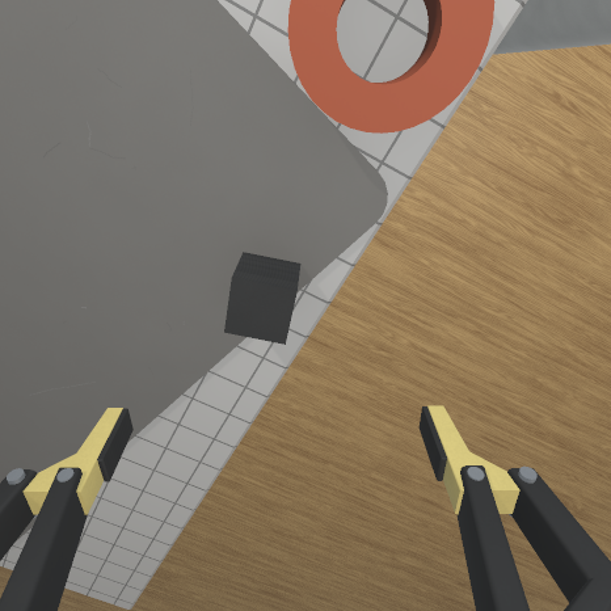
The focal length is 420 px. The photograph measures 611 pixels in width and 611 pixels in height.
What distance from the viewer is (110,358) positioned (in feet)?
0.71

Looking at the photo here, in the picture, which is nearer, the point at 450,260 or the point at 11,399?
the point at 11,399

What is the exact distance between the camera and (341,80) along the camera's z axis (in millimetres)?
135

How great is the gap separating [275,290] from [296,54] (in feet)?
0.27

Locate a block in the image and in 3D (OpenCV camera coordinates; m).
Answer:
(262,298), at (-0.017, -0.003, 0.167)

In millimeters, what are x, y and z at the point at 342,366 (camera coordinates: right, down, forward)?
(94, 154, 1094)

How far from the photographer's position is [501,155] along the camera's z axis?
32.53 inches

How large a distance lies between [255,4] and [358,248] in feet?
0.32

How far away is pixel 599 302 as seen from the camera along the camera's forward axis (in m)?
0.97

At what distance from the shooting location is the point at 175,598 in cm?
167.2

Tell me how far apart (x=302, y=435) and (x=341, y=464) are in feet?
0.52

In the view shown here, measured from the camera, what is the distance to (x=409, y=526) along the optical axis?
1.39 meters

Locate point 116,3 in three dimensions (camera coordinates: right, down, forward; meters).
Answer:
(-0.066, -0.105, 0.140)

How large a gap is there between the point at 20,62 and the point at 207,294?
0.12m

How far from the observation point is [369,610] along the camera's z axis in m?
1.64

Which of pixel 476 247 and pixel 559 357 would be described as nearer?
pixel 476 247

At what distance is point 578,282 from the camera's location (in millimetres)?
954

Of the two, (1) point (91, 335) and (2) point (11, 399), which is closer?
(1) point (91, 335)
